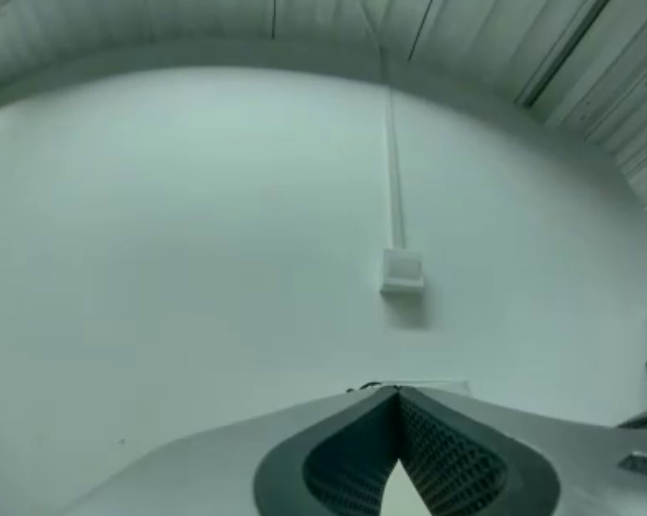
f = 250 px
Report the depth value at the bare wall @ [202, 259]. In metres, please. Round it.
0.52 meters
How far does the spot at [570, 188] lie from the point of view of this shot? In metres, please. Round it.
0.73 meters
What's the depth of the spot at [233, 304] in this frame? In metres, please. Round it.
0.48 meters
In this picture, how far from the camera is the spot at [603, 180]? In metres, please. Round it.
0.84 meters
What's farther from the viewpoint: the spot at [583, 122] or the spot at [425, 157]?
The spot at [583, 122]
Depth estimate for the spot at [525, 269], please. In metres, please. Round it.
0.53 meters
